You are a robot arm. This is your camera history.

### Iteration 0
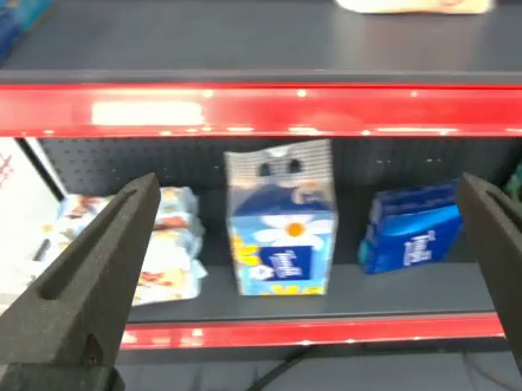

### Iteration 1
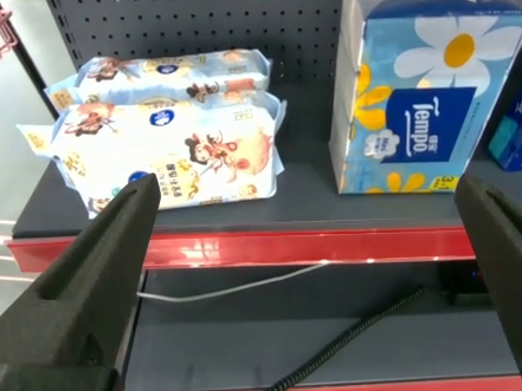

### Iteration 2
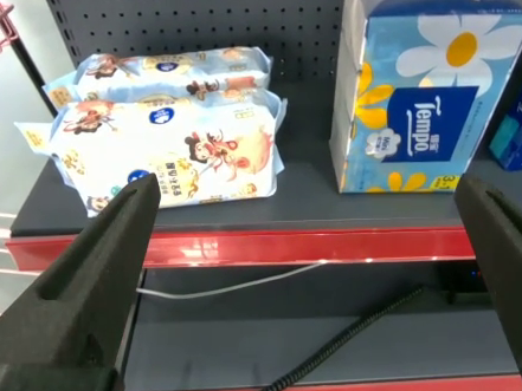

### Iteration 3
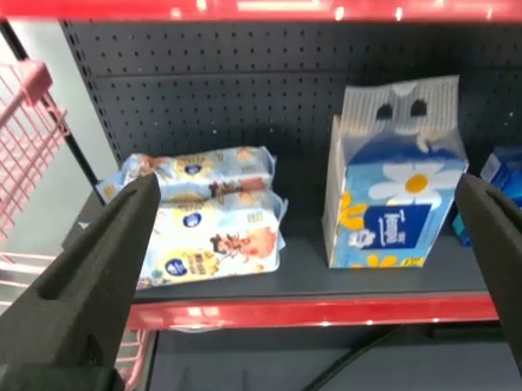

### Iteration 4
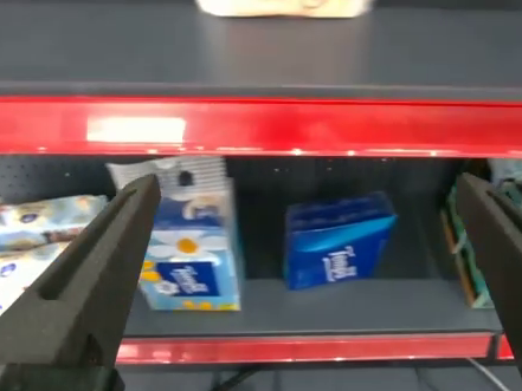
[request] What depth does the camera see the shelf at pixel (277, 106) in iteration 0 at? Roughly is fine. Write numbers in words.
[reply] twenty-nine centimetres
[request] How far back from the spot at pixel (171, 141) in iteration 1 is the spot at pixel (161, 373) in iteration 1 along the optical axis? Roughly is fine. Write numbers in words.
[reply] thirty-four centimetres
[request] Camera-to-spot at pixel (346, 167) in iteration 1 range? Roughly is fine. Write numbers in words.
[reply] forty centimetres
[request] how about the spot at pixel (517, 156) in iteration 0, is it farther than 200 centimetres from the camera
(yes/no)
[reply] no
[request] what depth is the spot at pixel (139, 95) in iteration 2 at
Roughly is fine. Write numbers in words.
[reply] forty-four centimetres
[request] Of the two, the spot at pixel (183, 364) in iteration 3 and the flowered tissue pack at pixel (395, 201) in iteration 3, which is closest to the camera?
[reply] the flowered tissue pack at pixel (395, 201) in iteration 3
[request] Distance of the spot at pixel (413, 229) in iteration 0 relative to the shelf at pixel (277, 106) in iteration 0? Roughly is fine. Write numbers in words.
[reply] thirty-seven centimetres
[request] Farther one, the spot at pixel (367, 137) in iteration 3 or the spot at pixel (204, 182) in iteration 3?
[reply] the spot at pixel (204, 182) in iteration 3
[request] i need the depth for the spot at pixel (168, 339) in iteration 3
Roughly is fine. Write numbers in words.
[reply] ninety-one centimetres
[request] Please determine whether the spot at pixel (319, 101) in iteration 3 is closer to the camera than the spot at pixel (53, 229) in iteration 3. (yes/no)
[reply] yes
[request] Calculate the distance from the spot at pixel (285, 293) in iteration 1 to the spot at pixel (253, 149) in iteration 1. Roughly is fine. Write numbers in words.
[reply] fifty centimetres
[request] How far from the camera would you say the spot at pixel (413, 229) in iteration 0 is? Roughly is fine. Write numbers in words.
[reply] fifty-seven centimetres
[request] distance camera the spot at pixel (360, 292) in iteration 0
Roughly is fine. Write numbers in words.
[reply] sixty-three centimetres
